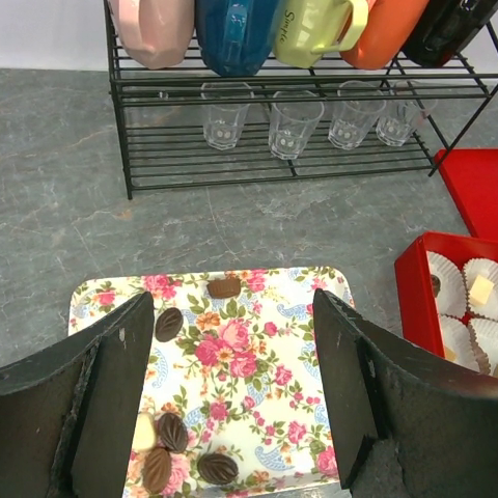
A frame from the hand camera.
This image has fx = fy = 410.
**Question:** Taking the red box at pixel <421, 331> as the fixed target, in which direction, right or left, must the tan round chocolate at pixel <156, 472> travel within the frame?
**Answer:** Right.

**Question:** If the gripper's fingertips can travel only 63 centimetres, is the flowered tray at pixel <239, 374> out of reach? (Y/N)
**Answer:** N.

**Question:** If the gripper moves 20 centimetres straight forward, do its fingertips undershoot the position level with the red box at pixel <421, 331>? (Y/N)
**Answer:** N.

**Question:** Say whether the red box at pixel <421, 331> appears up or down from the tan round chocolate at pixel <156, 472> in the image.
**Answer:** Up.

